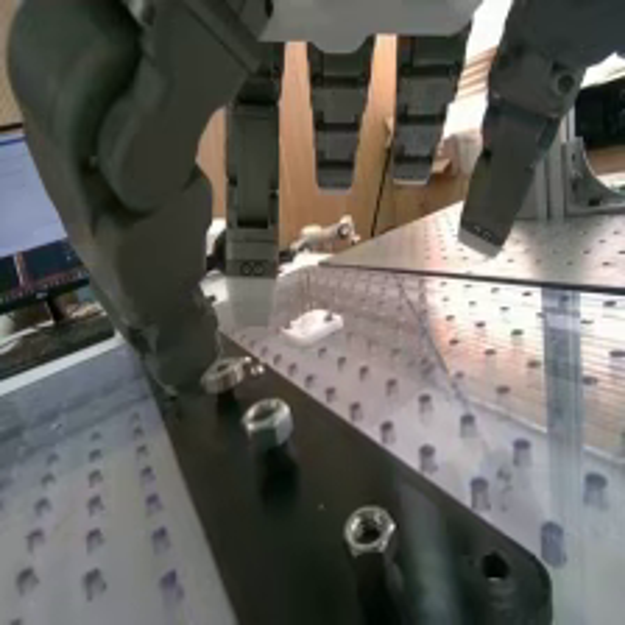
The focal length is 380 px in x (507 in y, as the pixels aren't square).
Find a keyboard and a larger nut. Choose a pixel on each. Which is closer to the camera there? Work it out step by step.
Keyboard: at (43, 347), depth ≈ 81.2 cm
Larger nut: at (269, 425), depth ≈ 14.8 cm
Comparison: 14.8 < 81.2
Answer: larger nut
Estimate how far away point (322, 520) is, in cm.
12.5
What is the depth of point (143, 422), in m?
0.245
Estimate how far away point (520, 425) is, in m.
0.151
